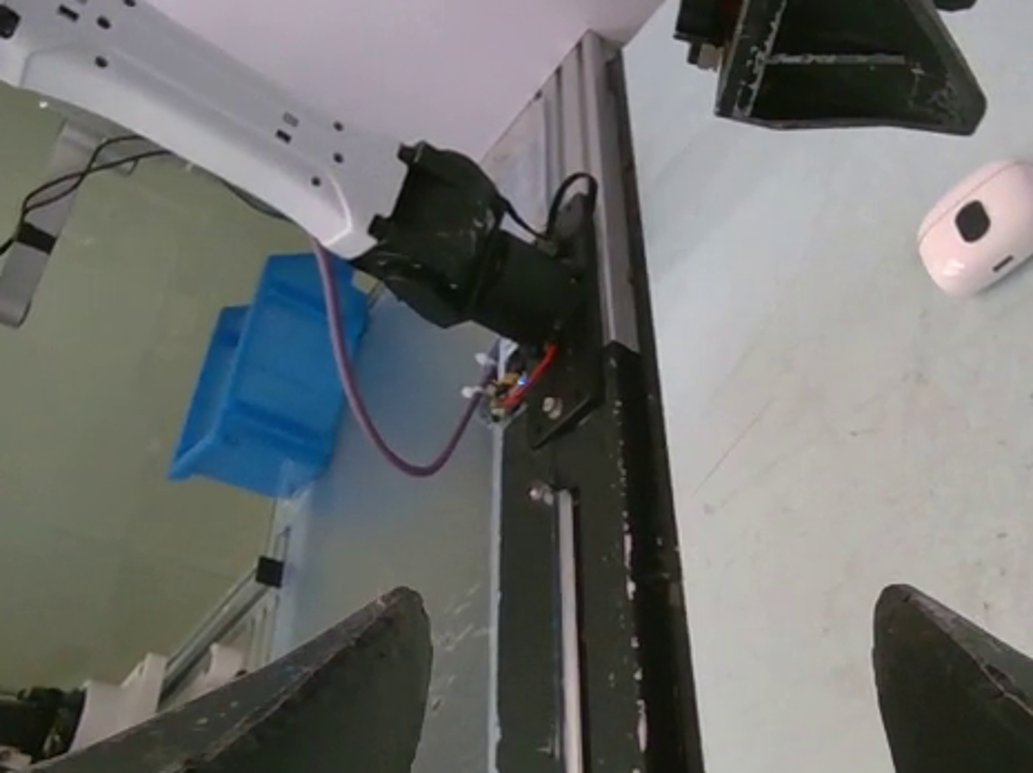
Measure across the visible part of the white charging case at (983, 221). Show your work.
Real span ≈ 4.0 cm
Edge pixels: (957, 187), (1016, 265)
Span in the image = √((1016 − 957)² + (265 − 187)²) = 98 px
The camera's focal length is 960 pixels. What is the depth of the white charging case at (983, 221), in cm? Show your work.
Depth = focal length × real span ÷ span in the image = 960 × 4.0 ÷ 98 = 39.2 cm
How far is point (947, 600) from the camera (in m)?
0.346
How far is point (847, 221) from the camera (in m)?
0.463
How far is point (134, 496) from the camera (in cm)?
183.5
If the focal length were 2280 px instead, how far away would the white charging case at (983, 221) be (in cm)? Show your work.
Depth = focal length × real span ÷ span in the image = 2280 × 4.0 ÷ 98 = 93.1 cm
